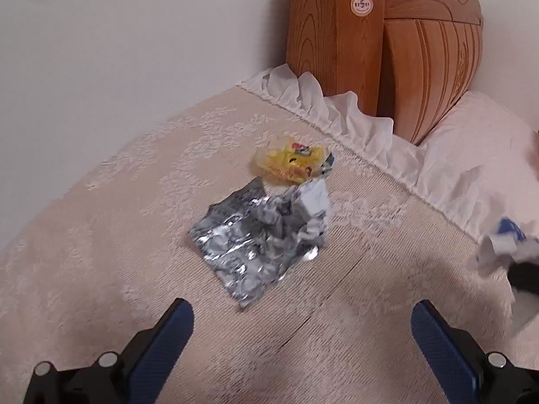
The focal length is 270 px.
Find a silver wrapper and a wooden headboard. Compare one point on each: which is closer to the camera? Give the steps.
Silver wrapper: at (249, 237), depth ≈ 21.0 cm
Wooden headboard: at (390, 29), depth ≈ 34.2 cm
Depths: 21.0 < 34.2
Closer to the camera: silver wrapper
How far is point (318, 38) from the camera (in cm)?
29.2
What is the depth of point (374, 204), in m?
0.257
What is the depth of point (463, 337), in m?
0.078
